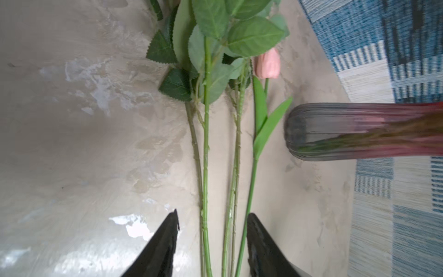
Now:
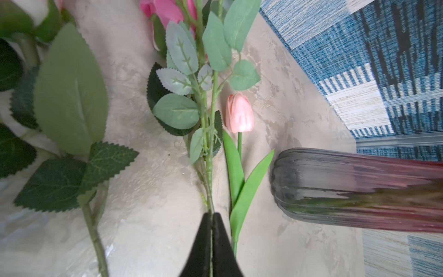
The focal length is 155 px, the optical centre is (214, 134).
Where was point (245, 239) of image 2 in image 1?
[262, 163]
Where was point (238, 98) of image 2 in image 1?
[271, 49]
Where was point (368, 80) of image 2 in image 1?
[380, 58]
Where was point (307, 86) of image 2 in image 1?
[322, 59]
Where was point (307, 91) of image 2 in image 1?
[322, 63]
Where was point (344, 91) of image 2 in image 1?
[356, 68]
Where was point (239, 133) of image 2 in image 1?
[267, 79]
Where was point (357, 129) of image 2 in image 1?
hidden
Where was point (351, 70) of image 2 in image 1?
[365, 47]
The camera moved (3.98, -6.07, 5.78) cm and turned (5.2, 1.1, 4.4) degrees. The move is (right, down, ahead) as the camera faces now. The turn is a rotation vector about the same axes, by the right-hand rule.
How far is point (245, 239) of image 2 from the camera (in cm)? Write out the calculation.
Same point in image 1: (262, 163)
Lens distortion: small, but non-square pixels can throw off triangulation
Depth by eye ~ 19.3 cm
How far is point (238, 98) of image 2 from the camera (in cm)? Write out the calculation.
Same point in image 1: (271, 49)
Lens distortion: small, but non-square pixels can throw off triangulation
Depth by eye ~ 17.2 cm
